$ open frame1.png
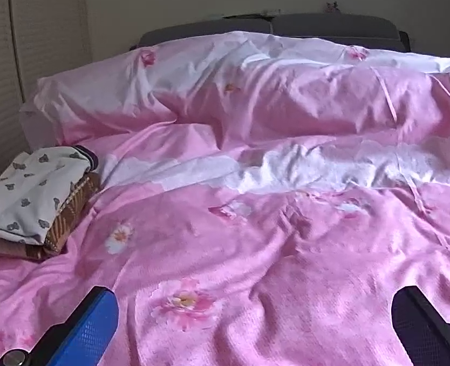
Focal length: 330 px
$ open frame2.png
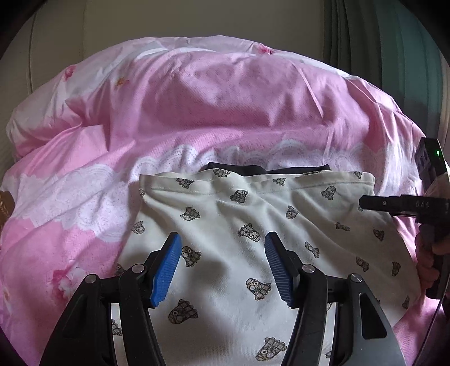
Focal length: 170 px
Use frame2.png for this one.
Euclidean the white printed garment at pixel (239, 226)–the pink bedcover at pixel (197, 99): 21.1 cm
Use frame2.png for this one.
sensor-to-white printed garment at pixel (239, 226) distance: 16.5 cm
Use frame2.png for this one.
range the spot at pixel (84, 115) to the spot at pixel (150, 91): 21.5 cm
